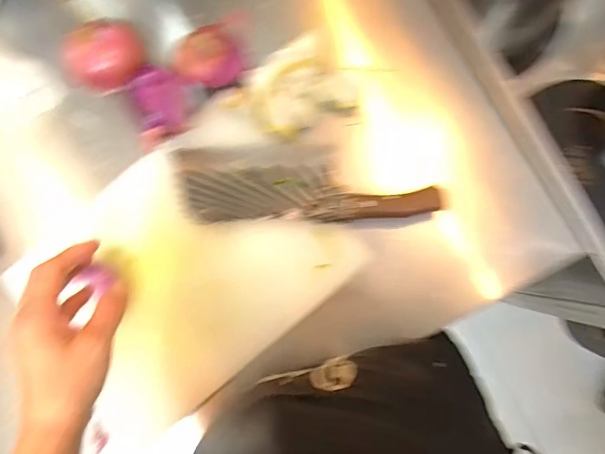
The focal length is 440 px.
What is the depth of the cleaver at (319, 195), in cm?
49.6
